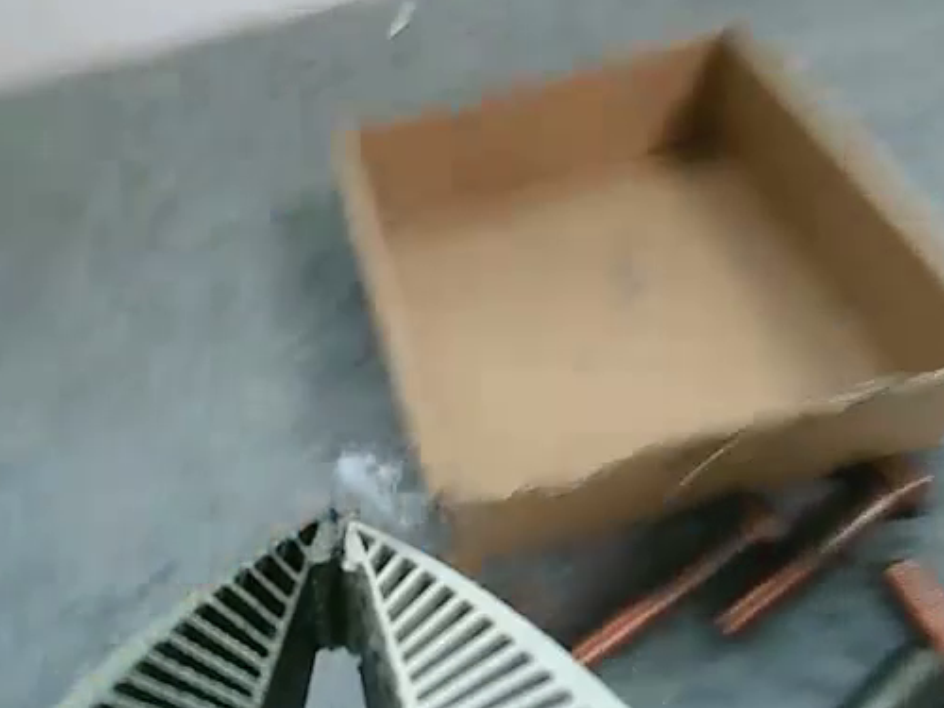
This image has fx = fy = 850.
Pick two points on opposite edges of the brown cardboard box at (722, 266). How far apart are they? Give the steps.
True size: about 15.7 cm
Edges: (387, 354), (924, 214)
Size in pixels = sqrt((924 - 387)^2 + (354 - 214)^2) = 555 px
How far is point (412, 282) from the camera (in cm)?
32.2
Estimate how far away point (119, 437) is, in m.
0.308
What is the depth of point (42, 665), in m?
0.263
